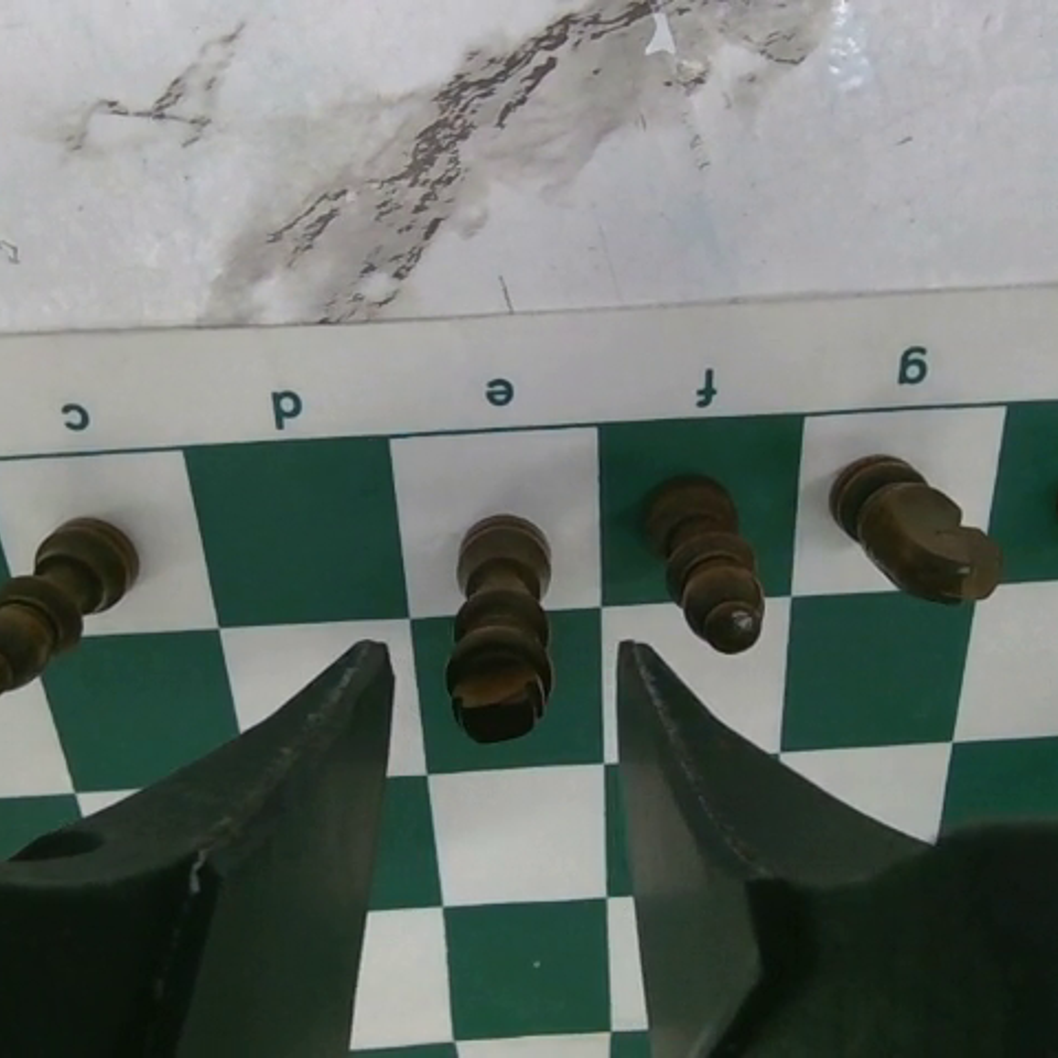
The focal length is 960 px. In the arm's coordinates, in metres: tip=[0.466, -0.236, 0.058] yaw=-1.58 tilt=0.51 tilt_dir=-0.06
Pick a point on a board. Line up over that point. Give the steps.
Board: at (296, 452)
Going straight down, the gripper lands at: (502, 660)
Offset right in the picture ≈ -0.036 m
Offset up in the picture ≈ 0.025 m
Picture right, in the arm's axes = (cos(yaw), sin(yaw)) = (cos(-1.58), sin(-1.58)) = (-0.009, -1.000)
Picture up, in the arm's axes = (-sin(yaw), cos(yaw)) = (1.000, -0.009)
Move = offset right × picture right + offset up × picture up = -0.036 × (-0.009, -1.000) + 0.025 × (1.000, -0.009) = (0.025, 0.036) m
New position = tip + move = (0.466, -0.236) + (0.025, 0.036) = (0.491, -0.200) m
Length of the move = √(0.025² + 0.036²) = 0.044 m
Lined up to begin with (within 0.02 m)? 0.044 ≥ 0.02, so no
